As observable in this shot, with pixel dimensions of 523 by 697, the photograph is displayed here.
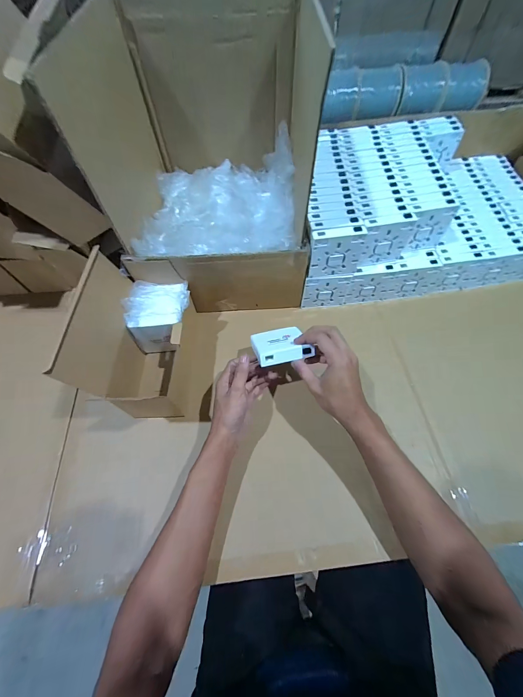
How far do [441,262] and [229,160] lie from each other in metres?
0.474

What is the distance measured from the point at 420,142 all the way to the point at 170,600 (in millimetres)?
842

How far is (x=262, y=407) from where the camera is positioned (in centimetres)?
47.8

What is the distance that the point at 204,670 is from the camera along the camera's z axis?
0.385 metres

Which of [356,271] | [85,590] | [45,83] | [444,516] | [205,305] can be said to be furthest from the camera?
[205,305]

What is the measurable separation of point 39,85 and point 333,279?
44.5 cm

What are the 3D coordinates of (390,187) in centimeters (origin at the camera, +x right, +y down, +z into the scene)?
(22.7, -28.5, 49.1)

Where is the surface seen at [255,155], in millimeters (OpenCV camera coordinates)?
(-13, -409, 592)

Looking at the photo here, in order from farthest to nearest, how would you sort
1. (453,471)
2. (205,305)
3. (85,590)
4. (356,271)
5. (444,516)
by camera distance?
(205,305)
(356,271)
(453,471)
(85,590)
(444,516)

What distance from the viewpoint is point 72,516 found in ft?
1.331

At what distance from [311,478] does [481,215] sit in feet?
2.069

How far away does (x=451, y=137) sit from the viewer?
57.8cm

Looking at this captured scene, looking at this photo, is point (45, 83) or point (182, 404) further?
point (182, 404)

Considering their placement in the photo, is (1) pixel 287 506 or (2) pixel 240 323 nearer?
(1) pixel 287 506

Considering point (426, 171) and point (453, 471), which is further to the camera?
point (426, 171)

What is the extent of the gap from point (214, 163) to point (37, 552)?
29.02 inches

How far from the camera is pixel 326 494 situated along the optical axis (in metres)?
0.415

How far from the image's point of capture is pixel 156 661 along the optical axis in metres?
0.284

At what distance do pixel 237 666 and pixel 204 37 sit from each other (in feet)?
3.016

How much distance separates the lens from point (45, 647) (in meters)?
0.929

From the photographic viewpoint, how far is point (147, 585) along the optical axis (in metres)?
0.299

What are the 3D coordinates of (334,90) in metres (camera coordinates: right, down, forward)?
(0.562, -1.995, 2.157)

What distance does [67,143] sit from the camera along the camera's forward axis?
1.009ft
